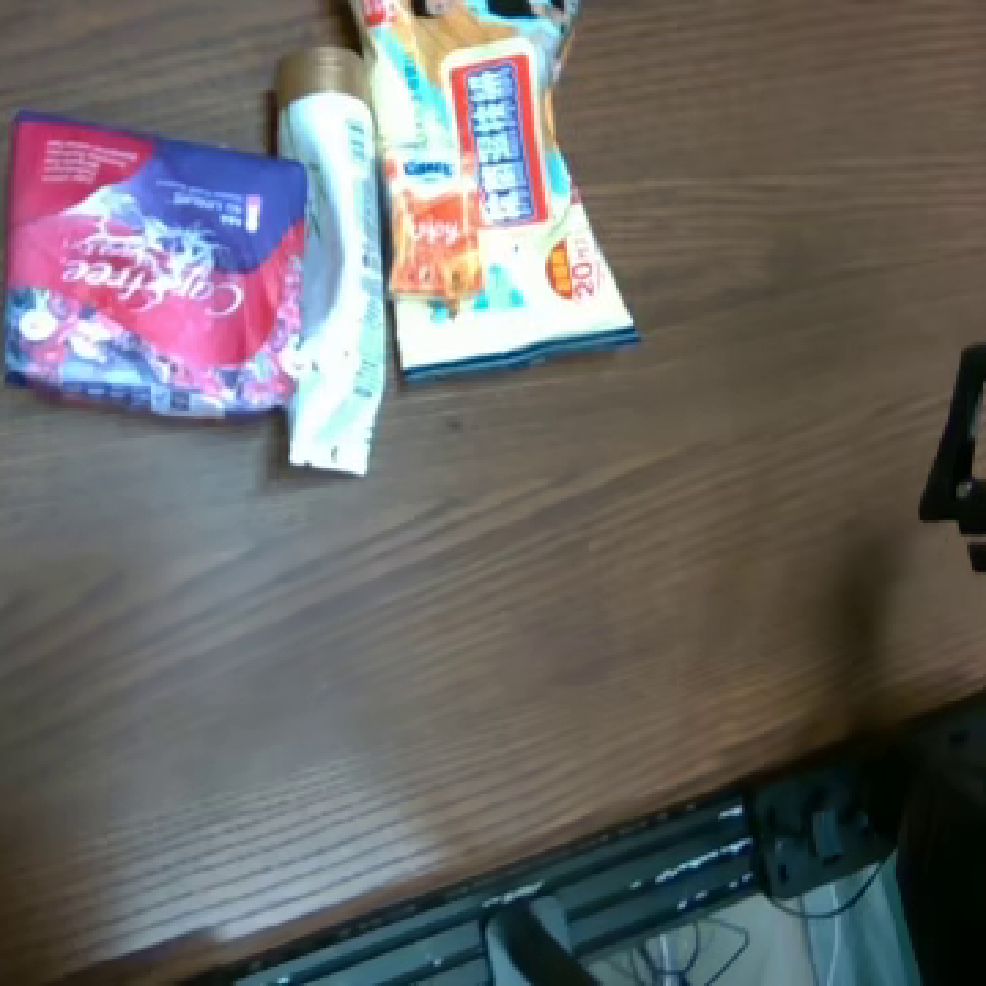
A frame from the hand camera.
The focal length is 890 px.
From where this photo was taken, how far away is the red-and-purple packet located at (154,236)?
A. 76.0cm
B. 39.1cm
B.
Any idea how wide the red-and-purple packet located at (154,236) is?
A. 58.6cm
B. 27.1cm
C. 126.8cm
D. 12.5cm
D.
